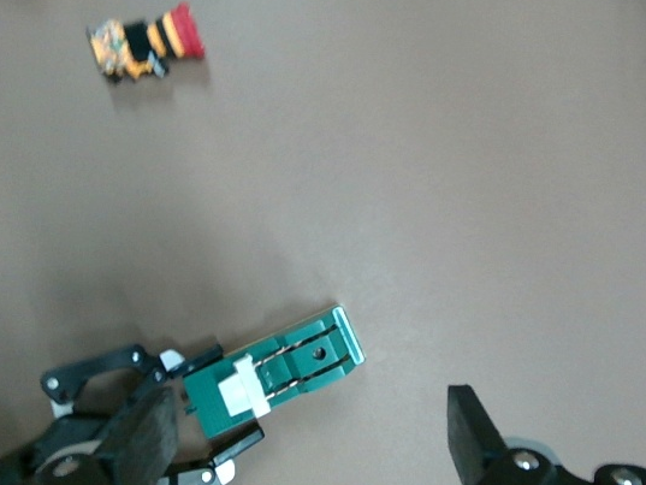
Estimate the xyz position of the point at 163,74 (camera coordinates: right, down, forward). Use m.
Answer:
(-0.121, -0.127, 0.353)

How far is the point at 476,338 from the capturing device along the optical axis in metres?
0.36

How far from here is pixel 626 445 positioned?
36.1 centimetres

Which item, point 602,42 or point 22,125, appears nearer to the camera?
point 22,125

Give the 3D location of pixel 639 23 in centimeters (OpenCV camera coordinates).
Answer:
(28.9, -20.0, 40.6)

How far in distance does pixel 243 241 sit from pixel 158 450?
22.7 centimetres

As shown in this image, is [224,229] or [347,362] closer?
[347,362]

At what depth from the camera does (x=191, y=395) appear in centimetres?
31.3

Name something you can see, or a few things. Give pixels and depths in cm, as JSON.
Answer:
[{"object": "load switch", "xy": [285, 371], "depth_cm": 31.8}]

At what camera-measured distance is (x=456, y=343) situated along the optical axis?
36.0 cm

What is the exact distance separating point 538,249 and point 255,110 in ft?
0.84

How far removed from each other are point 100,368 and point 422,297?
23.0cm

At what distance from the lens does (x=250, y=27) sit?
1.238 ft

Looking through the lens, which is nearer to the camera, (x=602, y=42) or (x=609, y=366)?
(x=609, y=366)

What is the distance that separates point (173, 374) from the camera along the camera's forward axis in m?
0.31

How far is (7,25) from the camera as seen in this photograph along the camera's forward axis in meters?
0.36

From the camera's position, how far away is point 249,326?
1.144 feet

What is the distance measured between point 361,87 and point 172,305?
0.742 ft
